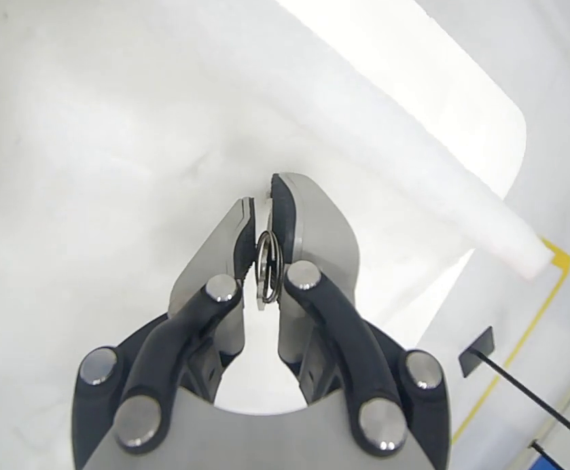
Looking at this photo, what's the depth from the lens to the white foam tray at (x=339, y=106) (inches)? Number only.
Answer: 7.0
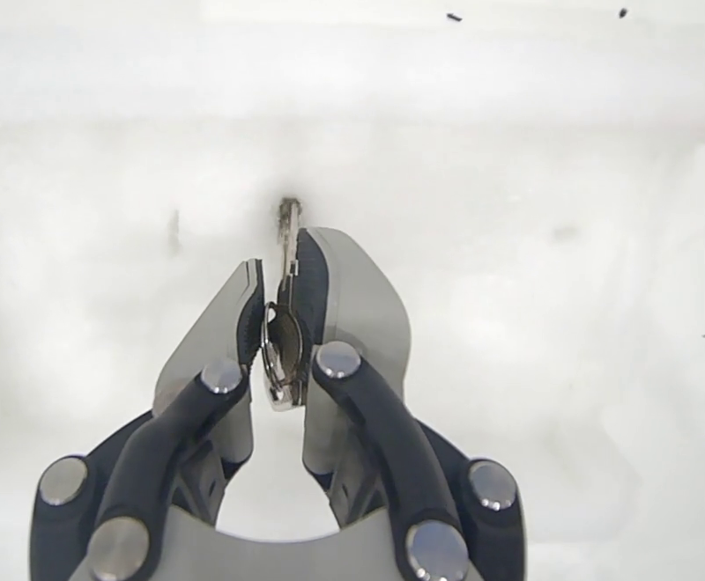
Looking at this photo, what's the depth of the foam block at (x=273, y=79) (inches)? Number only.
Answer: 4.9
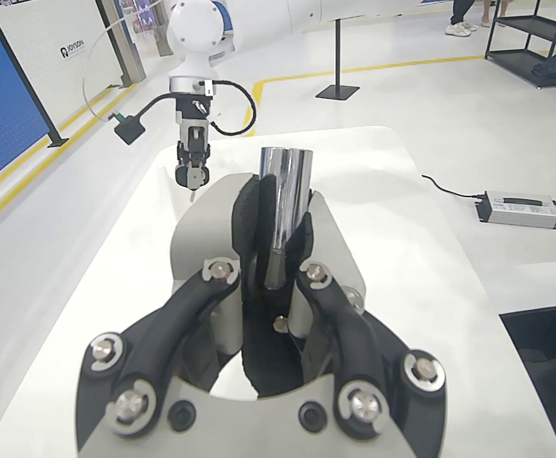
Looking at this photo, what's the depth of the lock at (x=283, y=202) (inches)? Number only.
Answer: 4.1
